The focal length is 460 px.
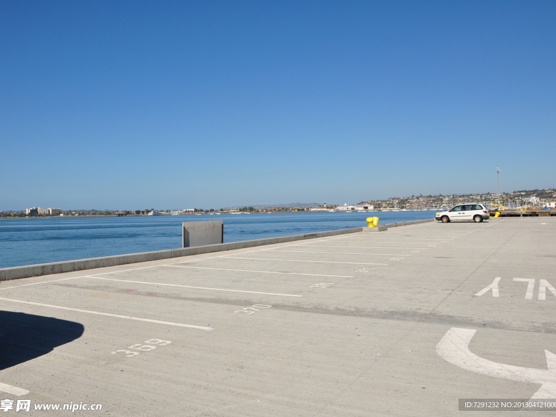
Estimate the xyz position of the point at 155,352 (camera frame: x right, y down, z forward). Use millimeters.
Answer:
(-1458, 1719, 5484)

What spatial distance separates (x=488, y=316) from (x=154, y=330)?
16.6 feet

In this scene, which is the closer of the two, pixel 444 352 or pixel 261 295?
pixel 444 352

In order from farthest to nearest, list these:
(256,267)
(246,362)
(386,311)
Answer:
1. (256,267)
2. (386,311)
3. (246,362)

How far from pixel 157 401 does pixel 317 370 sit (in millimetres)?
1647

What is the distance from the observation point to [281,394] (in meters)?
4.25

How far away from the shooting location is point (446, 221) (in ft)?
135

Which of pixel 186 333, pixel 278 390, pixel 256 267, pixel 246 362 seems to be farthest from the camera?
pixel 256 267

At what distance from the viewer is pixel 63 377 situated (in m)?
4.71

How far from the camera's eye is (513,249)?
1742cm

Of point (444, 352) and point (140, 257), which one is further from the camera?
point (140, 257)

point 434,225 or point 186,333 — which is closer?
point 186,333

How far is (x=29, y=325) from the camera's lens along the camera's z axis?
22.2 feet

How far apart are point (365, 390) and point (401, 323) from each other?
2.64m

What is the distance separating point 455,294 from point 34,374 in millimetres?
7243

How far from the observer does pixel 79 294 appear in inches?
363

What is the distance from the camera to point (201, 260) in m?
14.9

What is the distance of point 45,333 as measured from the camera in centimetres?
636

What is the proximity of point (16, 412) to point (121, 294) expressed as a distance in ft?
17.4

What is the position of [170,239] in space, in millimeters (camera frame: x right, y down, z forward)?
(-14098, 4084, 60578)

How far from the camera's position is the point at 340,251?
1746cm

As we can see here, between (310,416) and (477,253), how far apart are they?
1404cm

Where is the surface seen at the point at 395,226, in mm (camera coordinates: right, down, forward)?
(9122, 1409, 35371)
